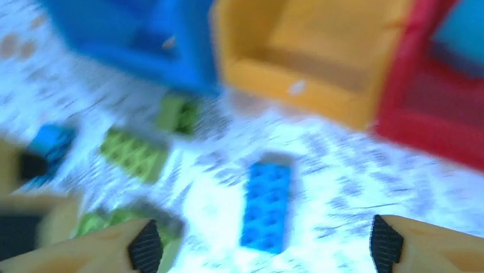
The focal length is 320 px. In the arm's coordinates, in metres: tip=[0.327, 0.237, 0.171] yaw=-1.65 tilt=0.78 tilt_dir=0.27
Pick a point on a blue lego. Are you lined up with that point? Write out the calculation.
Blue lego: at (269, 182)
Going straight down, the gripper lands at: (332, 213)
Offset right in the picture ≈ -0.041 m
Offset up in the picture ≈ 0.023 m
Picture right, in the arm's axes = (cos(yaw), sin(yaw)) = (cos(-1.65), sin(-1.65)) = (-0.079, -0.997)
Picture up, in the arm's axes = (-sin(yaw), cos(yaw)) = (0.997, -0.079)
Move = offset right × picture right + offset up × picture up = -0.041 × (-0.079, -0.997) + 0.023 × (0.997, -0.079) = (0.026, 0.039) m
New position = tip + move = (0.327, 0.237) + (0.026, 0.039) = (0.353, 0.276) m
Distance to move = √(0.026² + 0.039²) = 0.047 m
Lined up (within 0.02 m)? 0.047 ≥ 0.02, so no
